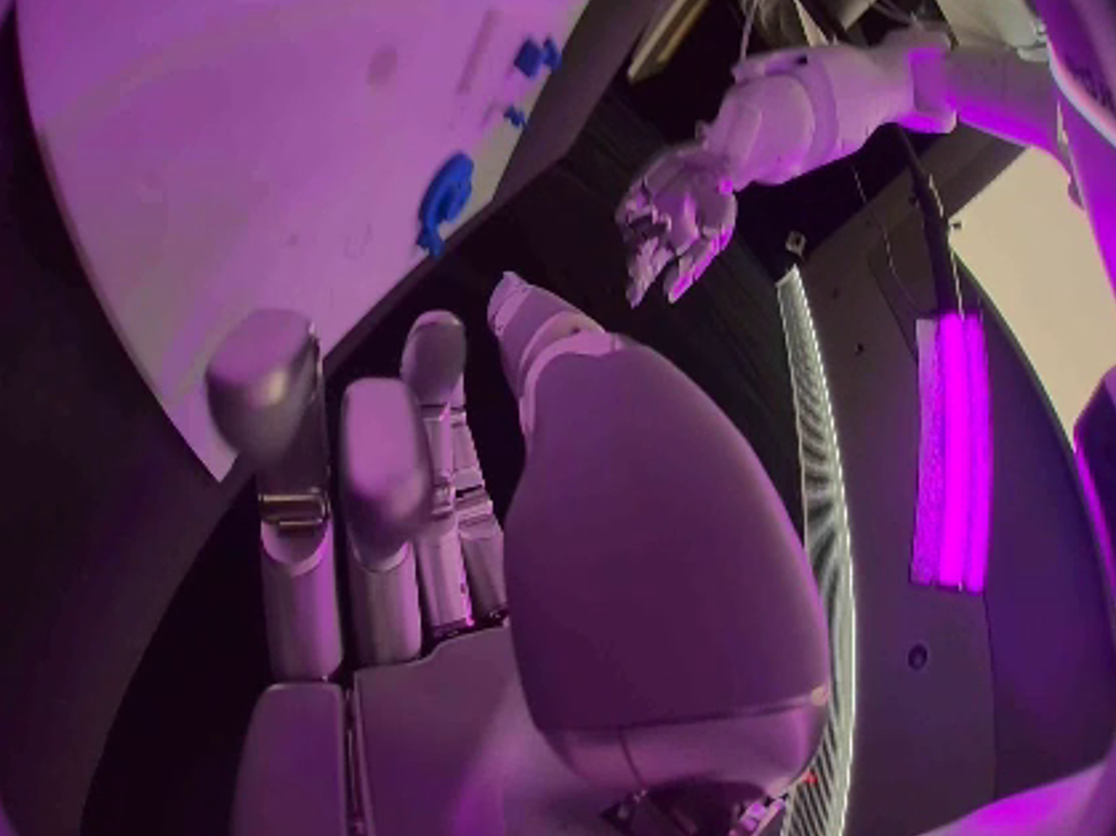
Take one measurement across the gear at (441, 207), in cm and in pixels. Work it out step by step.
True size ≈ 8.2 cm
Endpoints: (421, 249), (468, 154)
Apparent size = √((468 − 421)² + (249 − 154)²) = 106 px
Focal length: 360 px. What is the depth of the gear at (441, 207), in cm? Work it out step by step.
Depth = focal length × true size / apparent size = 360 × 8.2 / 106 = 27.8 cm
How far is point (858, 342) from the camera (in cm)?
155.3
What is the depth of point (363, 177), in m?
0.176
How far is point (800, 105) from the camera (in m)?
0.241
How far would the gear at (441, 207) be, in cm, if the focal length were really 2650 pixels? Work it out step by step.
Depth = focal length × true size / apparent size = 2650 × 8.2 / 106 = 205.0 cm
